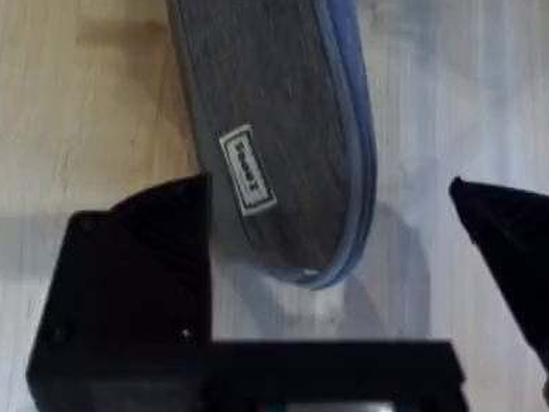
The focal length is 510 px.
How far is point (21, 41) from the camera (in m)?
0.27
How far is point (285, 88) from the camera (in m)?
0.21
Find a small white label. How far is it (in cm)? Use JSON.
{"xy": [256, 196], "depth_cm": 22.6}
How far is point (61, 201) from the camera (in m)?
0.26
